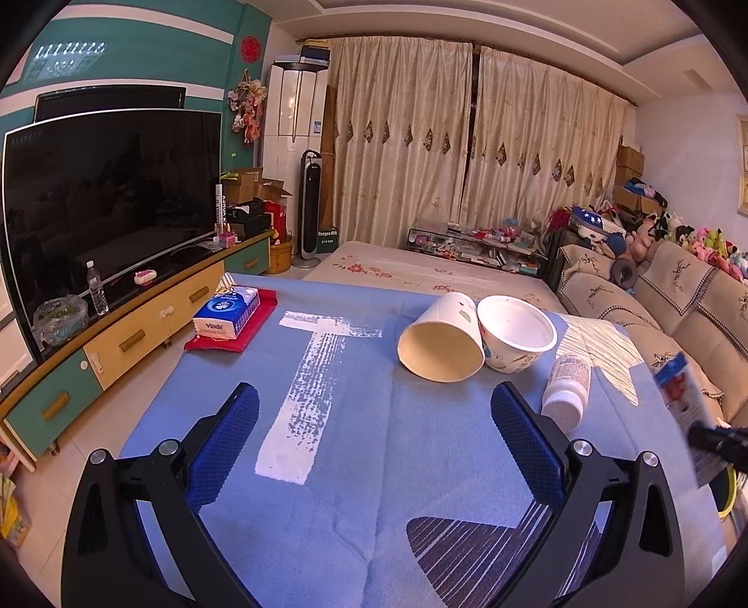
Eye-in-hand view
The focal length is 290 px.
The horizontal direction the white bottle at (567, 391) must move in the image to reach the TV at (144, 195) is left.
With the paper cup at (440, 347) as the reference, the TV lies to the left in the picture.
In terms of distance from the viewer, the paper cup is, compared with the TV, closer.
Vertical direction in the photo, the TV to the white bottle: down.
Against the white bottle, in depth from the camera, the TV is farther.
